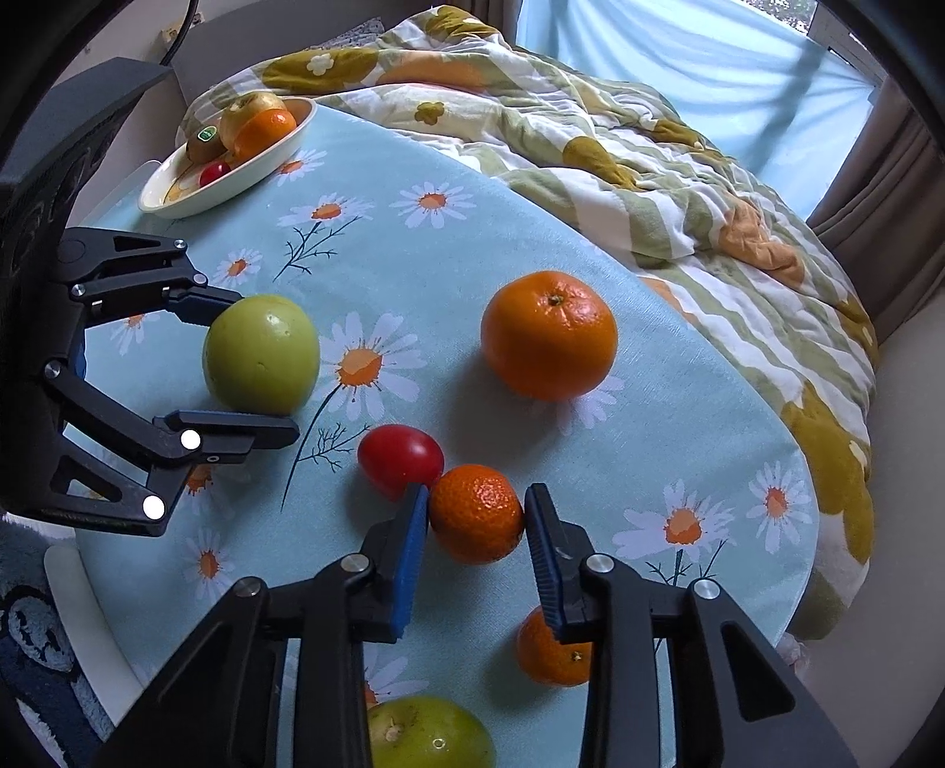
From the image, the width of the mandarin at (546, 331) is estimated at 2 inches.
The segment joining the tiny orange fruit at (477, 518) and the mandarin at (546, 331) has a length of 3 inches.
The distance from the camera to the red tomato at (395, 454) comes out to 5 inches.
